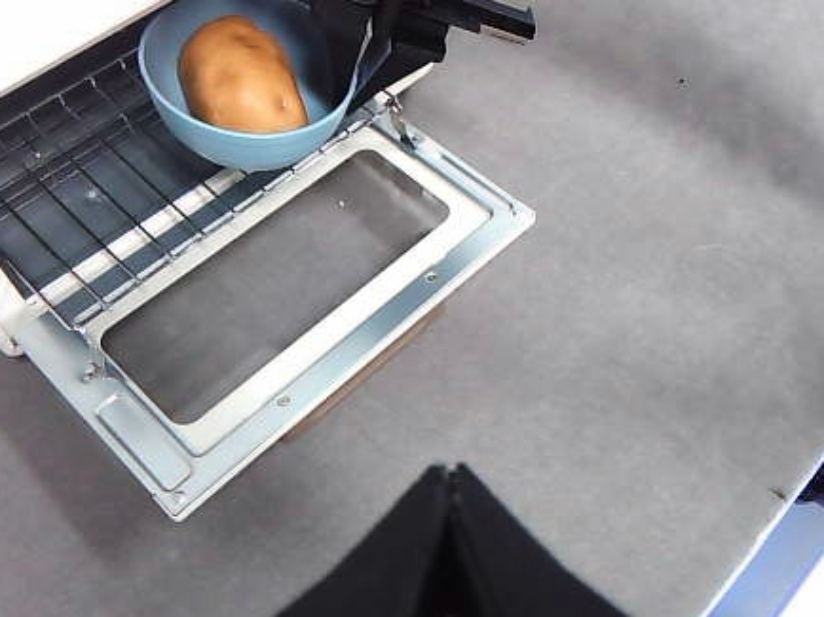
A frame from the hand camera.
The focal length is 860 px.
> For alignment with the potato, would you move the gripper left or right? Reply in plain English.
To reach the potato, the hand has to go left.
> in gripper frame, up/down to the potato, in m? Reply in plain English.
The vertical component of the potato's offset from the gripper axis, in the wrist image, is 0.029 meters up.
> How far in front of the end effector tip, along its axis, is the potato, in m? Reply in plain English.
To be level with the potato, the gripper must still advance 0.414 meters.
